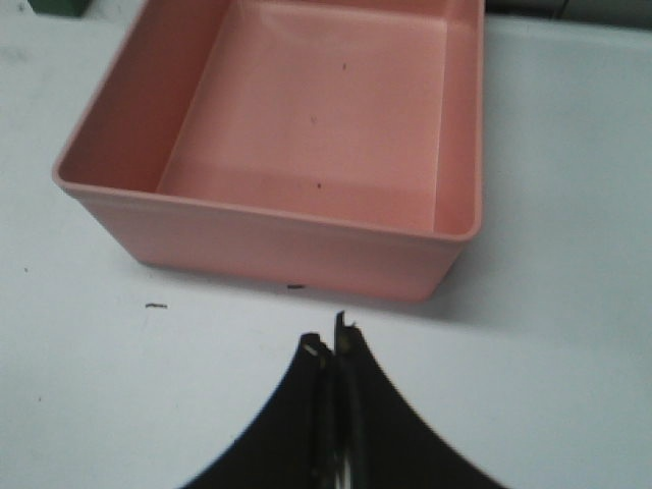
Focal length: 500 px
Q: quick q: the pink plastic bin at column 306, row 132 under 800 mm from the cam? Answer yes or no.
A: yes
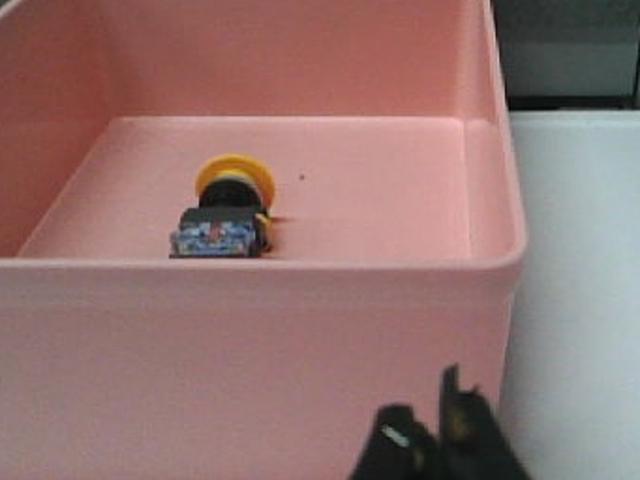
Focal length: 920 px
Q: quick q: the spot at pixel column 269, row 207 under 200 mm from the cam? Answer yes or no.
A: no
